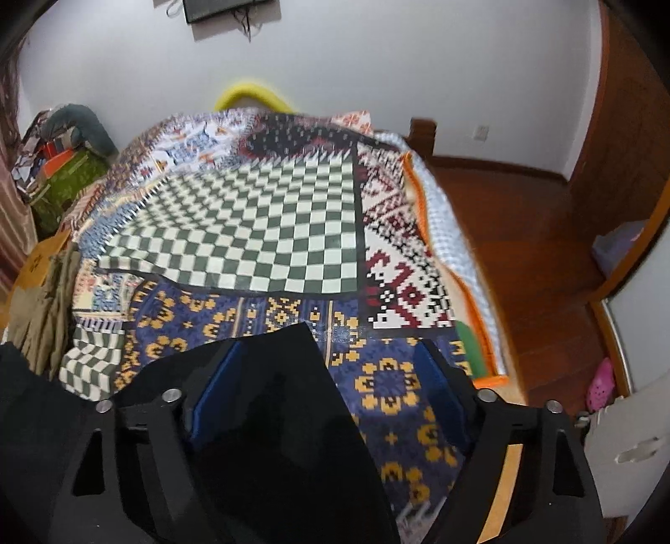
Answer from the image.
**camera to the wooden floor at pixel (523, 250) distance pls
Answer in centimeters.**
90.6 cm

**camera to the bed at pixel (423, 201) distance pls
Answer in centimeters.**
32.5 cm

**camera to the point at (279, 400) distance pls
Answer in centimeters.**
14.7 cm

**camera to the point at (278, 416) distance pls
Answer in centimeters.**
13.8 cm

